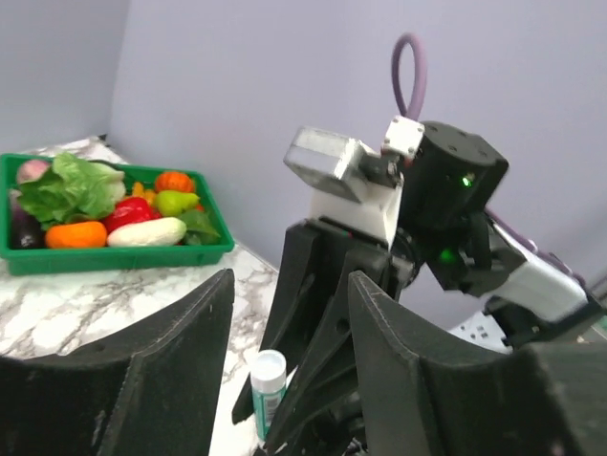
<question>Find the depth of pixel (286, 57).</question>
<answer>Estimated at 0.697 m.</answer>
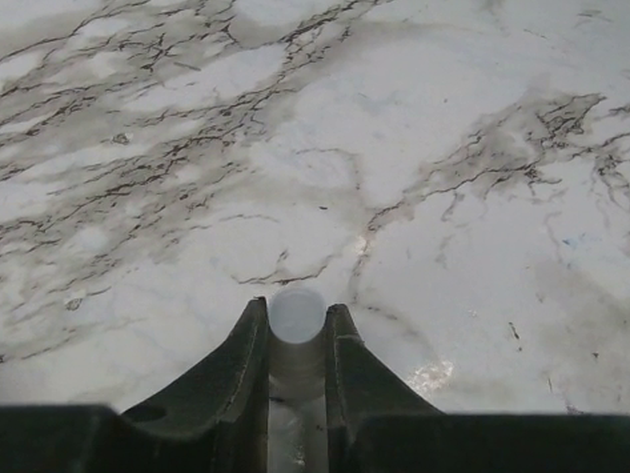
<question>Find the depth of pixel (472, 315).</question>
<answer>Estimated at 0.166 m.</answer>
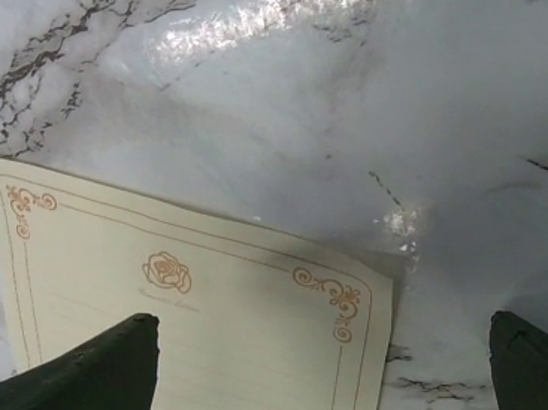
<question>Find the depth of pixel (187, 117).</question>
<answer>Estimated at 0.164 m.</answer>
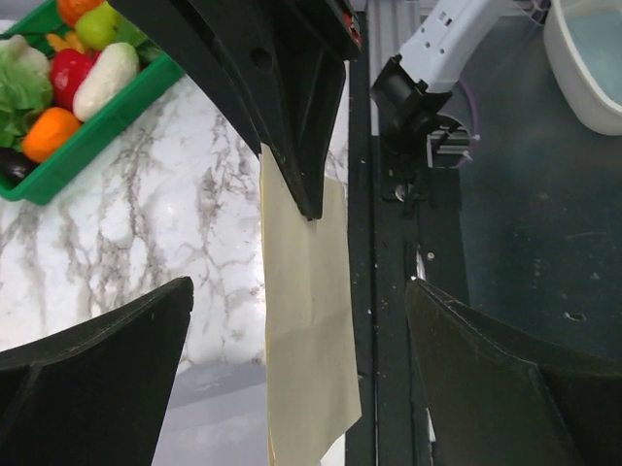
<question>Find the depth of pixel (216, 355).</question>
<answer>Estimated at 0.483 m.</answer>
